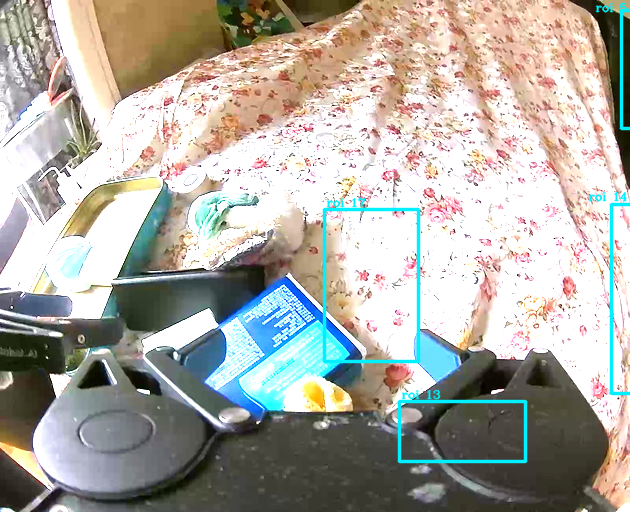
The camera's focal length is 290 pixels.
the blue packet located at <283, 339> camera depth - 212 mm
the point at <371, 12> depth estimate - 538 mm
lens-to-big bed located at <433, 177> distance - 343 mm
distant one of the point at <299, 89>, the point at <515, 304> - the point at <299, 89>
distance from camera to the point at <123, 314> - 268 mm
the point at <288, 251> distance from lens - 288 mm
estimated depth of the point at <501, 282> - 251 mm
